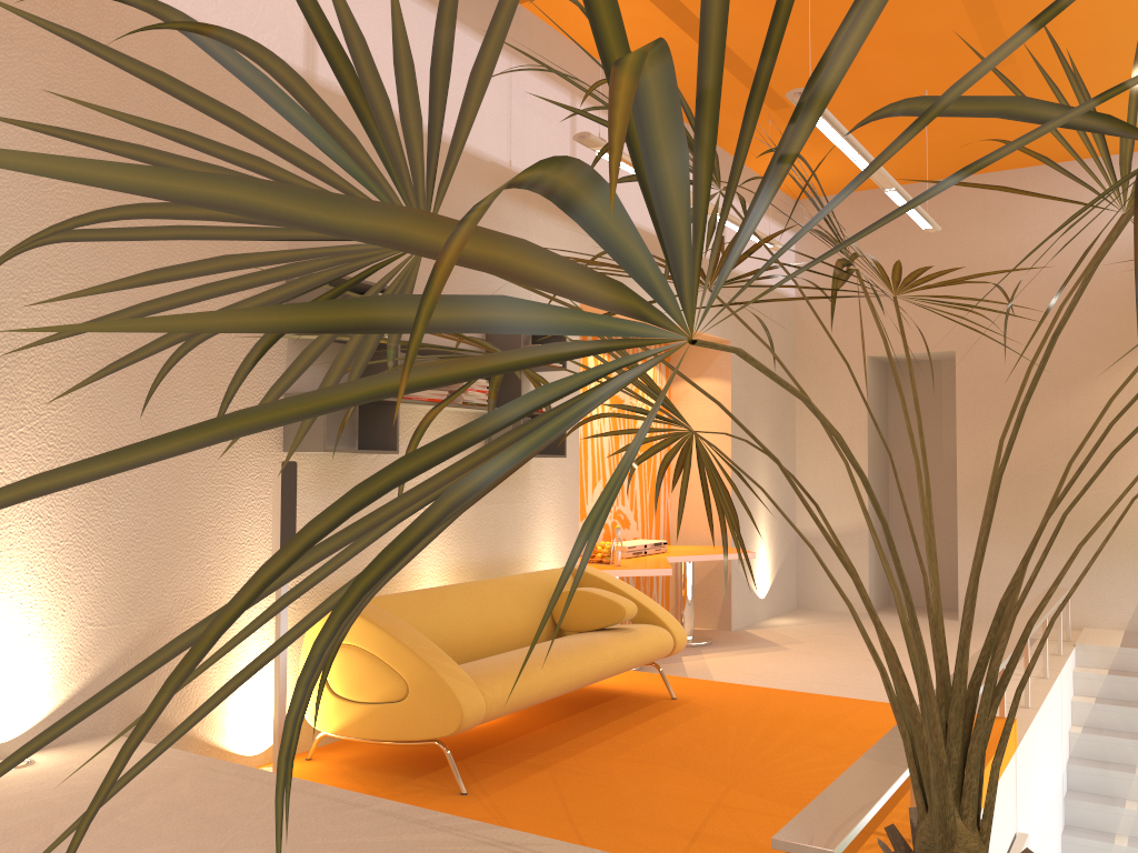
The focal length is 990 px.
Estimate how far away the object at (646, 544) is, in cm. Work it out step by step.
Opposite edges: (622, 543), (665, 544)
Real size: about 34.7 cm
Size in pixels = sqrt((665 - 622)^2 + (544 - 543)^2) = 43 px
Depth = focal length * real size / size in pixels = 990 * 34.7 / 43 = 798.9 cm
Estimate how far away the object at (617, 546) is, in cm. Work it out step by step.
Opposite edges: (616, 521), (616, 566)
Real size: about 31.6 cm
Size in pixels = 566 - 521 = 45 px
Depth = focal length * real size / size in pixels = 990 * 31.6 / 45 = 695.2 cm
